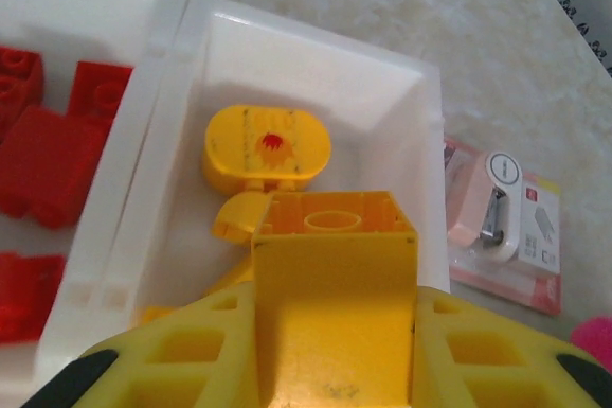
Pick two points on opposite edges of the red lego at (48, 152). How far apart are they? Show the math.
Real size ≈ 4.2 cm
Opposite edges: (29, 212), (61, 116)
Apparent size = √((61 - 29)² + (212 - 116)²) = 101 px
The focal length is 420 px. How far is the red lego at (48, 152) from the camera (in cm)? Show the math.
Depth = focal length × real size / apparent size = 420 × 4.2 / 101 = 17.5 cm
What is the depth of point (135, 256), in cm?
12.8
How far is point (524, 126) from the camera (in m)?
0.325
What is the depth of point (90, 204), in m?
0.129
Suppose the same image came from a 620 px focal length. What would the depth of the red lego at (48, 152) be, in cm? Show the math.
Depth = focal length × real size / apparent size = 620 × 4.2 / 101 = 25.8 cm
